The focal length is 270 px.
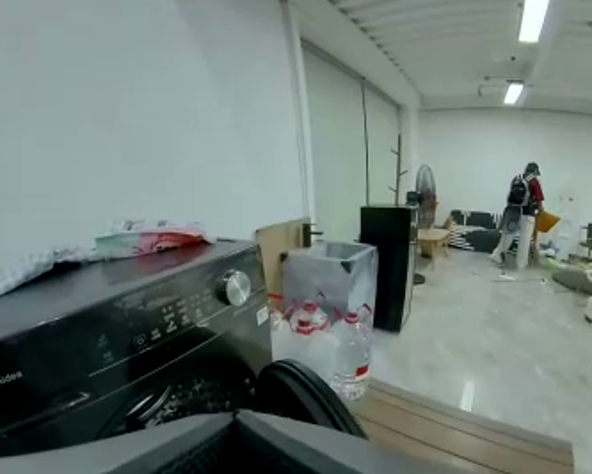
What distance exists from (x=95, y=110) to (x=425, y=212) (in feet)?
13.215

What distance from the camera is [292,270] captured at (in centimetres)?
171.8

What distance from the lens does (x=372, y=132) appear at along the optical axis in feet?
11.721

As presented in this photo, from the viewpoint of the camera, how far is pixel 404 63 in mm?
3465

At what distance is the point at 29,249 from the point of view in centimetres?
63.5

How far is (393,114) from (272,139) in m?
3.491

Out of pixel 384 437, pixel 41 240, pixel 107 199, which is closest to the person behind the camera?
pixel 41 240

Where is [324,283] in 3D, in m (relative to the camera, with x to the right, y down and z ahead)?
(0.170, 0.266, 1.574)

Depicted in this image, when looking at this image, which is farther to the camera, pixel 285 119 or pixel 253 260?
pixel 285 119

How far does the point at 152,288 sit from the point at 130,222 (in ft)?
0.953

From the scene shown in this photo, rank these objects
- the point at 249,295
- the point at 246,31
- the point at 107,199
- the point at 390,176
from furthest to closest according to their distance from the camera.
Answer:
1. the point at 390,176
2. the point at 246,31
3. the point at 107,199
4. the point at 249,295

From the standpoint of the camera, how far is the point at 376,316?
7.181 ft

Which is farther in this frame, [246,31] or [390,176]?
[390,176]

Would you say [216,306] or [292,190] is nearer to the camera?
[216,306]

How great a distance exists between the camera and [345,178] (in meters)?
2.932

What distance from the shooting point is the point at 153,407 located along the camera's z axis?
0.324 m

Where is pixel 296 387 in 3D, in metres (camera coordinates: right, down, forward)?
(0.007, 0.212, 0.346)

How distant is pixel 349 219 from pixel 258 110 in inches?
68.43

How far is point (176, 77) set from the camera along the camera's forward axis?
1.109m

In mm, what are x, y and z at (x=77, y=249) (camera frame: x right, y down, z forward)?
(-484, 13, 478)

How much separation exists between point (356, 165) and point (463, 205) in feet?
9.488

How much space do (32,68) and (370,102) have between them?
369.3cm

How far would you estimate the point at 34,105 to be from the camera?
2.057ft
